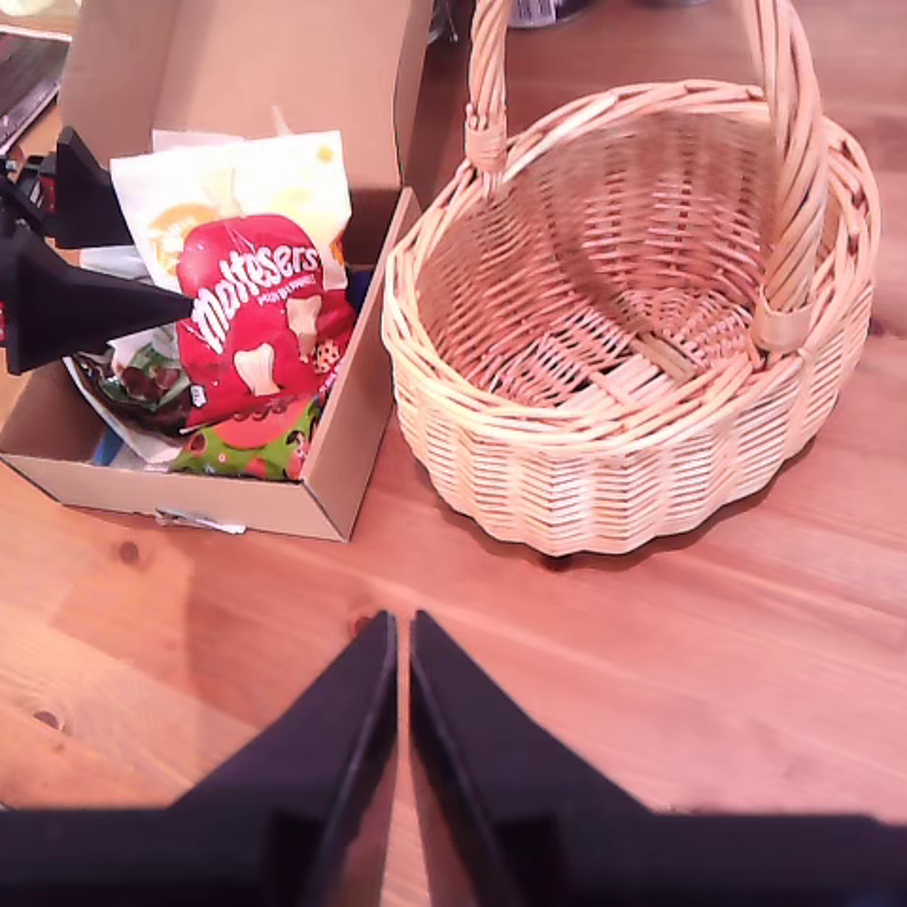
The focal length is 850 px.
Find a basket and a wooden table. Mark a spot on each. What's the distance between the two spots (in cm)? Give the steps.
Basket: at (622, 435), depth ≈ 31.3 cm
Wooden table: at (830, 626), depth ≈ 37.6 cm
Offset across the image ≈ 13.5 cm
Depth offset = 37.6 - 31.3 = 6.3 cm
Distance = sqrt(offset across the image^2 + depth offset^2) = sqrt(13.5^2 + 6.3^2) = 14.9 cm
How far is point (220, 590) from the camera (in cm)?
47.2
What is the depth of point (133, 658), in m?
0.47
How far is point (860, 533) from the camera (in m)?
0.39
